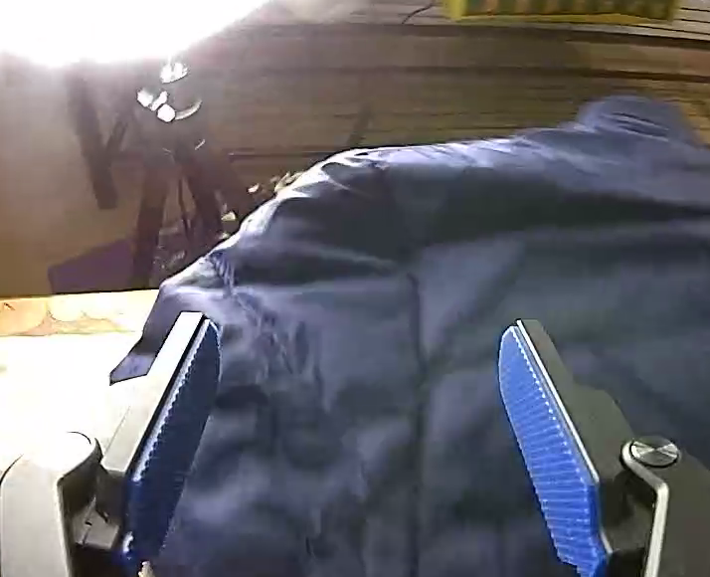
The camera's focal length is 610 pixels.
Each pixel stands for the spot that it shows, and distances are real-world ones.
(1) need distance the spot at (48, 188) to the spot at (163, 19)
Solution: That's roughly 66.6 cm.
(2) need distance the spot at (138, 549) to the spot at (556, 25)
Solution: That's roughly 78.9 cm.
(3) need distance the spot at (392, 97) to the spot at (8, 372)
Solution: That's roughly 79.7 cm.
(4) Which is the closer of the two, the spot at (138, 549) or the spot at (48, 188)?
Solution: Going with the spot at (138, 549).
